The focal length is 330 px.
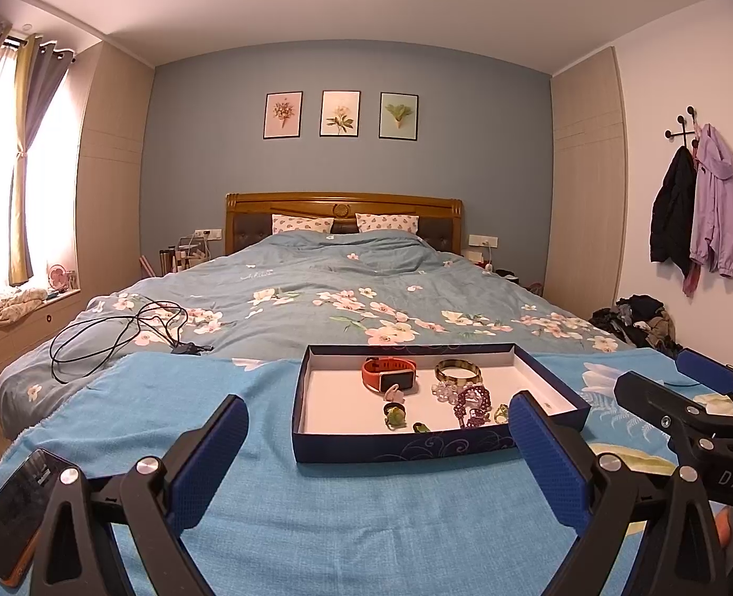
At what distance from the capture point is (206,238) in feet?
7.84

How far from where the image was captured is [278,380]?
372 mm

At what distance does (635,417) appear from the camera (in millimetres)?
275

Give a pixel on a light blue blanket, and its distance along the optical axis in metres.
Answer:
(364, 534), 0.176 metres

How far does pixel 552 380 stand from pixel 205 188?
267.9 centimetres

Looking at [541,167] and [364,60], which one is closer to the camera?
[364,60]

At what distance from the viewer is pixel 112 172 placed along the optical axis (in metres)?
1.83

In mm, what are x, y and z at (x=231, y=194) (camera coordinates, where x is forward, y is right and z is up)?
(2288, -1055, 802)

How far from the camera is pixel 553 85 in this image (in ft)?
6.82

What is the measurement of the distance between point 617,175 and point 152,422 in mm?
2455

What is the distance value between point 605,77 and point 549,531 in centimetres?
265.1

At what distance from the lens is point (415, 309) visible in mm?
1015

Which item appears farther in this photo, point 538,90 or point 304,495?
point 538,90

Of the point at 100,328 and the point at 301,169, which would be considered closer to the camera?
the point at 100,328

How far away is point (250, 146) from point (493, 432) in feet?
8.49

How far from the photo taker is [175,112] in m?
2.12

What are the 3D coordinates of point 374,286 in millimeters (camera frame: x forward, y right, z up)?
(1156, 29, 40)

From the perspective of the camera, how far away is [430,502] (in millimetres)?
205
